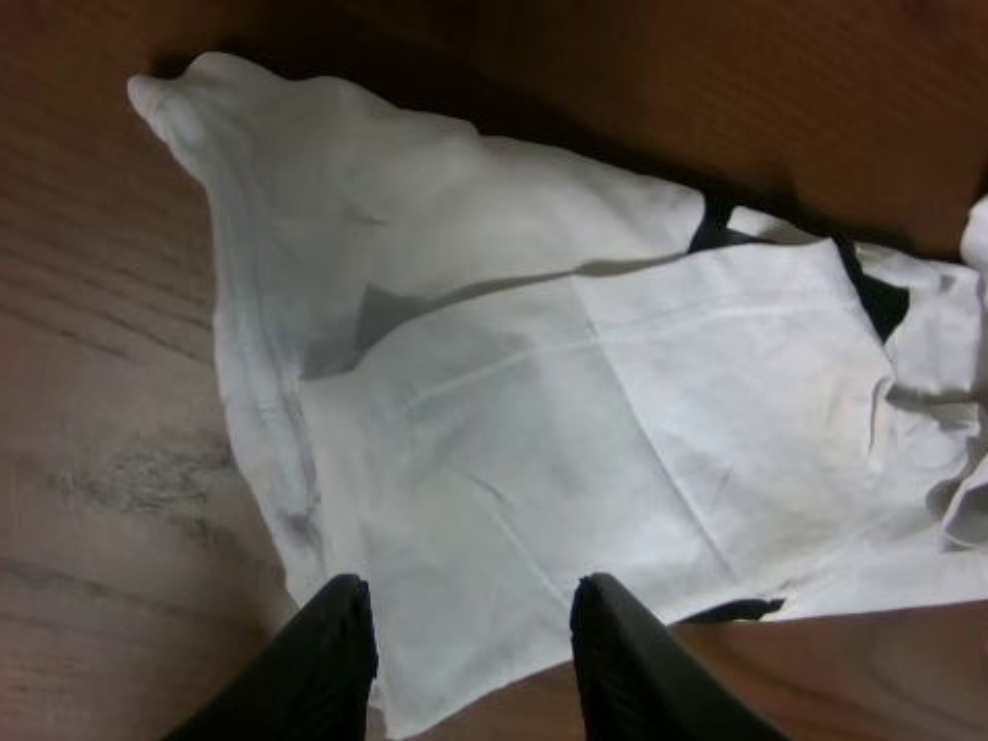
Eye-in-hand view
Seen from the wrist camera, the white cloth at [544, 402] is offset from the fingertips by 21mm to the right.
For the fingertips to be even with the white cloth at [544, 402], the arm must advance 98mm.
